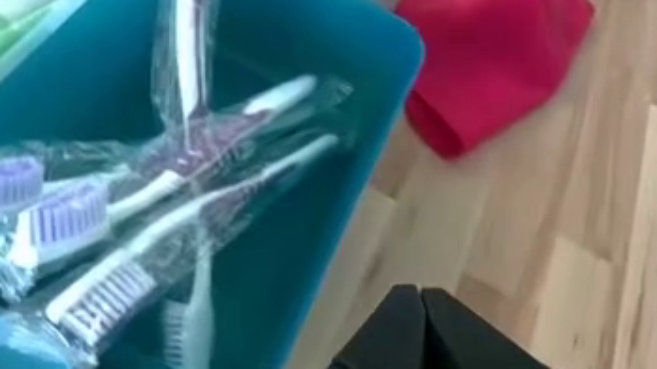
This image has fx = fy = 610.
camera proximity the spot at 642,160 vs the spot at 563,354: spot at 563,354
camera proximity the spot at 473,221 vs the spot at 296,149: spot at 296,149
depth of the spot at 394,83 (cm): 29.0
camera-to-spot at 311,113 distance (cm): 29.5
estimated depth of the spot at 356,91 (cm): 31.0
